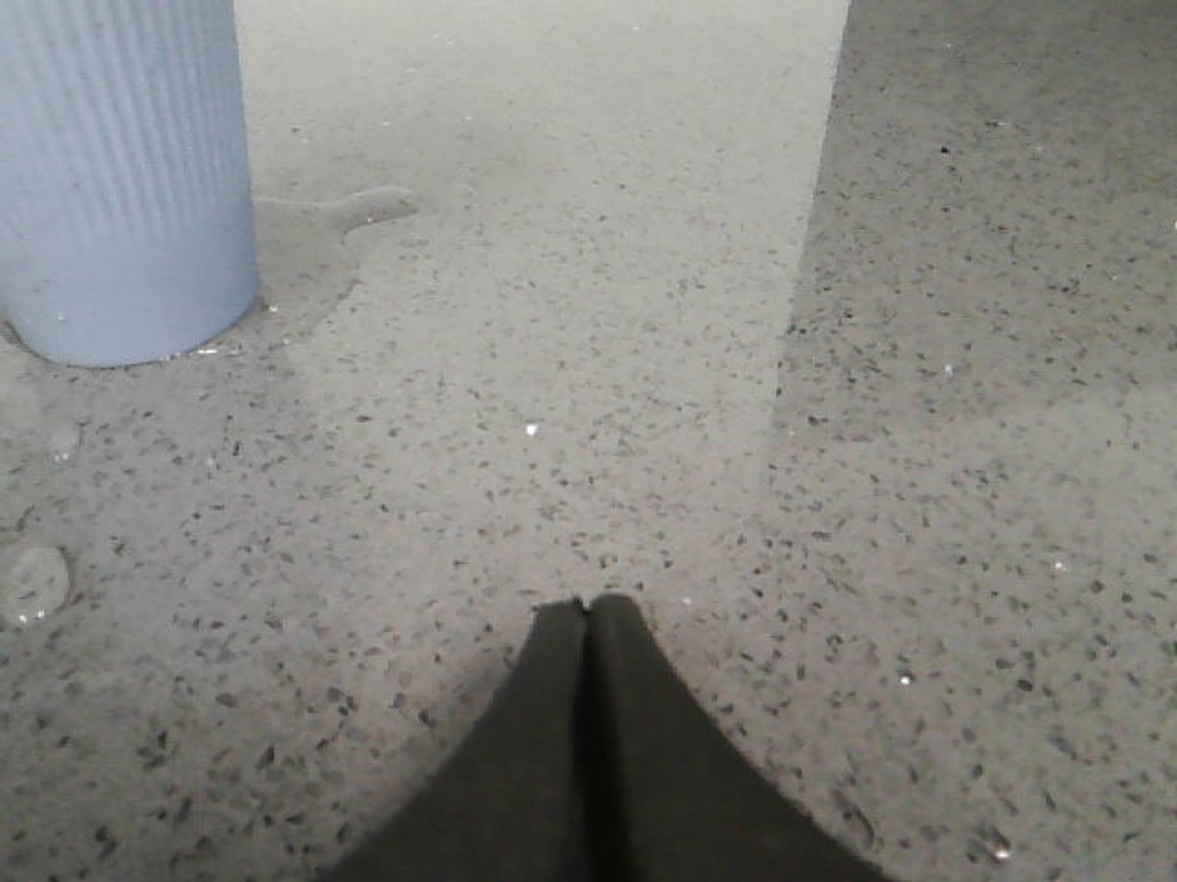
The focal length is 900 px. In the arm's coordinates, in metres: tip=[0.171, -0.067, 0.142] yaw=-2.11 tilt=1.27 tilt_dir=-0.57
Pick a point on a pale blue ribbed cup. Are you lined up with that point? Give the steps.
Pale blue ribbed cup: at (129, 265)
Where the gripper would land, going straight down: (591, 815)
Offset right in the picture ~ -0.099 m
Offset up in the picture ~ 0.101 m
Picture right, in the arm's axes = (cos(yaw), sin(yaw)) = (cos(-2.11), sin(-2.11)) = (-0.513, -0.858)
Picture up, in the arm's axes = (-sin(yaw), cos(yaw)) = (0.858, -0.513)
Move = offset right * picture right + offset up * picture up = -0.099 * (-0.513, -0.858) + 0.101 * (0.858, -0.513) = (0.137, 0.033) m
Goal = tip + move = (0.171, -0.067) + (0.137, 0.033) = (0.308, -0.034) m
Length of the move = sqrt(0.137**2 + 0.033**2) = 0.141 m
Lined up (within 0.02 m)? 0.141 >= 0.02, so no
